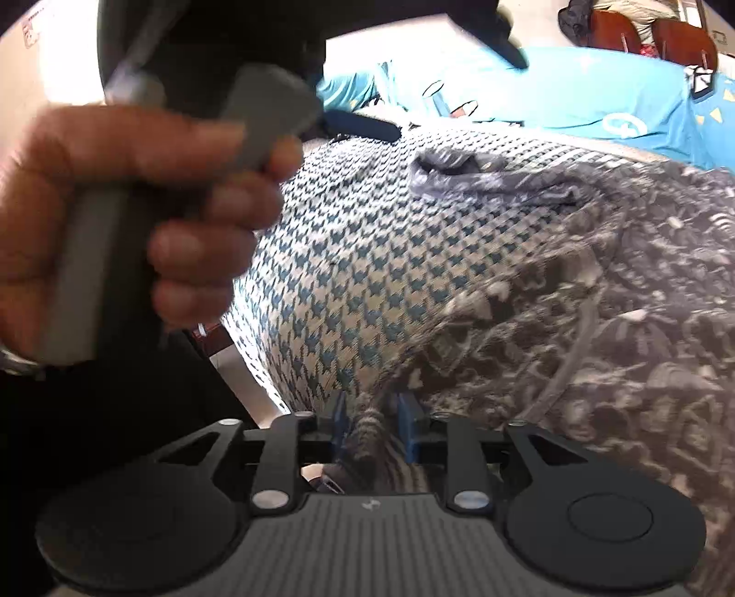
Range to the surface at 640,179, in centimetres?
25.9 cm
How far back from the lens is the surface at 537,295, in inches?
7.4 in
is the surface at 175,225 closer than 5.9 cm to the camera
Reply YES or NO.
NO
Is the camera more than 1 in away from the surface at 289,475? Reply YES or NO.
YES
